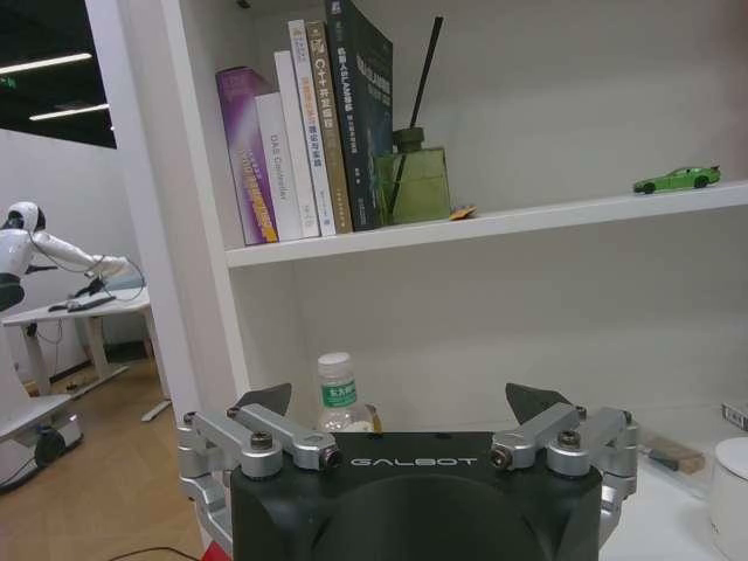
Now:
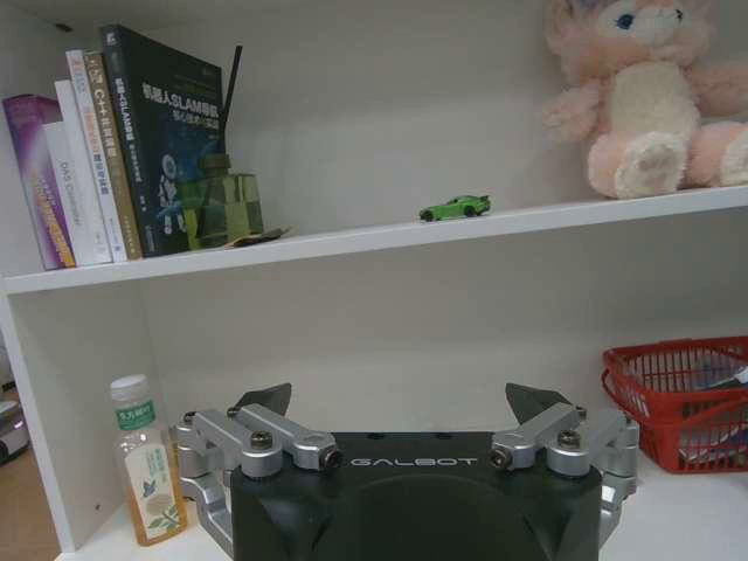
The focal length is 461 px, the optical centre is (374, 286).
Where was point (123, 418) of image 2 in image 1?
[332, 395]
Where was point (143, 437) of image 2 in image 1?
[347, 415]
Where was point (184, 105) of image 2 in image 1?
[373, 79]
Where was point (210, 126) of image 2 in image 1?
[385, 103]
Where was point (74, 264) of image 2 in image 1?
[276, 239]
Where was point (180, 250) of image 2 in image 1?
[379, 225]
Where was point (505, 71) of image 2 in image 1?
[691, 43]
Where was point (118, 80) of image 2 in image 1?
[340, 49]
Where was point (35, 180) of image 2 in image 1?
[243, 153]
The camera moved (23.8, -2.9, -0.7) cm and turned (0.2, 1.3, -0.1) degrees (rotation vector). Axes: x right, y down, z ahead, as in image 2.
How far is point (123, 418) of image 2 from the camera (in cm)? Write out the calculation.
Match in image 1: (332, 395)
Lens distortion: small
Without the rotation = (332, 395) rotated by (-0.2, -1.3, 0.1) degrees = (321, 397)
Disparity in x = 321 - 123 = 198 px
Pixels from centre = 321 - 374 = -53 px
Depth = (focal length × move right - pixels from centre × move ahead) / disparity = (461 × 23.8 - (-53) × (-0.7)) / 198 = (10971.8 - 37.1) / 198 = 10934.7 / 198 = 55.2 cm
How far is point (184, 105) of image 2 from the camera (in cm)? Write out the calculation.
Match in image 1: (373, 79)
Lens distortion: small
Without the rotation = (373, 79) rotated by (-0.2, -1.3, 0.1) degrees = (363, 81)
Disparity in x = 363 - 184 = 179 px
Pixels from centre = 363 - 374 = -11 px
Depth = (focal length × move right - pixels from centre × move ahead) / disparity = (461 × 23.8 - (-11) × (-0.7)) / 179 = (10971.8 - 7.7) / 179 = 10964.1 / 179 = 61.3 cm
